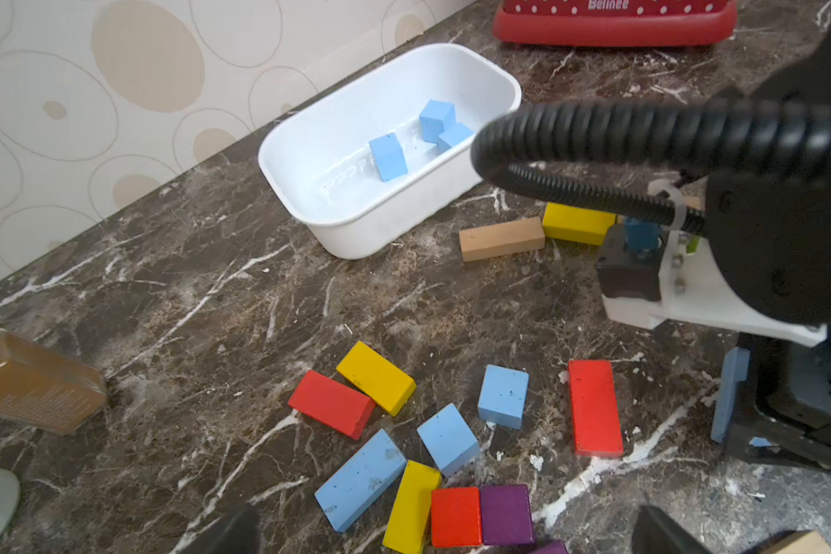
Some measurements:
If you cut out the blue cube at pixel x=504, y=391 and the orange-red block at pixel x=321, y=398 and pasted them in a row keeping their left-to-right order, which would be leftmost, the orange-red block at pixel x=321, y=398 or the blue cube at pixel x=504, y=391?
The orange-red block

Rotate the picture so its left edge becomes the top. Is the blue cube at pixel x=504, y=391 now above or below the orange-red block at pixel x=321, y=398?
Below

